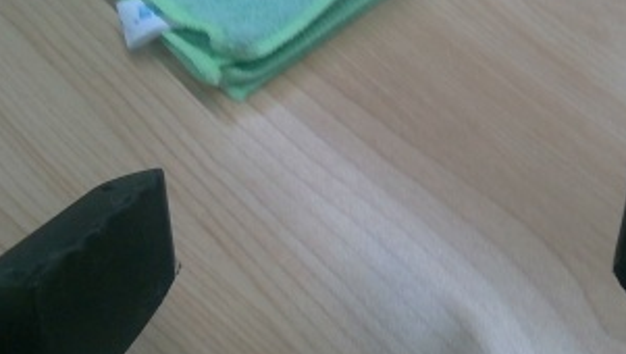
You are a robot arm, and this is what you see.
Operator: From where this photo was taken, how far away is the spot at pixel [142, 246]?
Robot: 80mm
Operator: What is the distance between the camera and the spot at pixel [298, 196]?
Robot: 168mm
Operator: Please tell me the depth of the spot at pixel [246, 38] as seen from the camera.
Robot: 178mm
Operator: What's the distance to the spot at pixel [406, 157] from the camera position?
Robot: 173mm
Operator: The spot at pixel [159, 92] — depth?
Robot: 191mm
